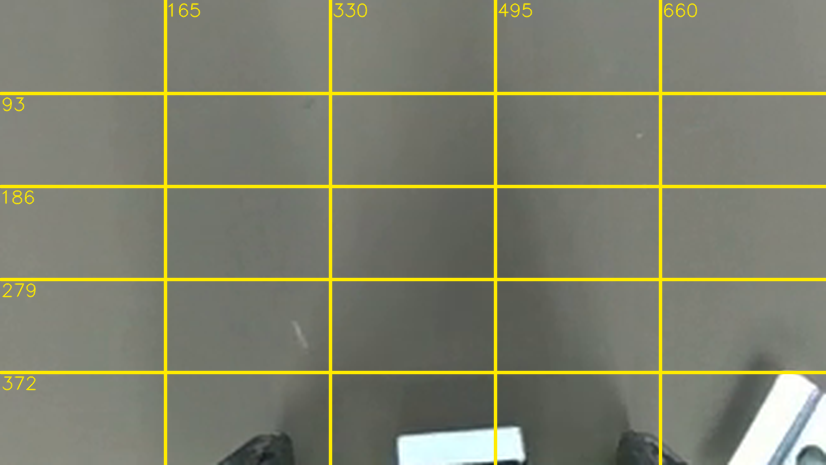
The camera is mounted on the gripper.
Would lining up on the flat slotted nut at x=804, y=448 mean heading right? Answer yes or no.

yes

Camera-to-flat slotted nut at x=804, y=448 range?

0.15 m

